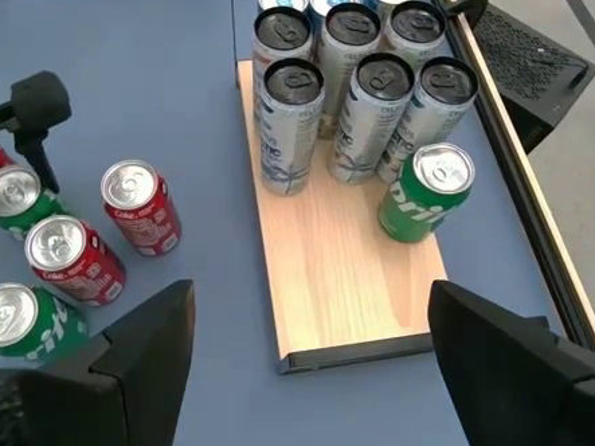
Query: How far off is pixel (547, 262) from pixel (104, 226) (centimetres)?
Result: 53.3
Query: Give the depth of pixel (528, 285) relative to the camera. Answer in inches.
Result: 20.9
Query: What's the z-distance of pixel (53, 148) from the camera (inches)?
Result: 21.8
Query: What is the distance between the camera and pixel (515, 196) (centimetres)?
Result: 57.9
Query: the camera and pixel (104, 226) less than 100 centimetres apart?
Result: Yes
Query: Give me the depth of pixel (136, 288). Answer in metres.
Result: 0.491
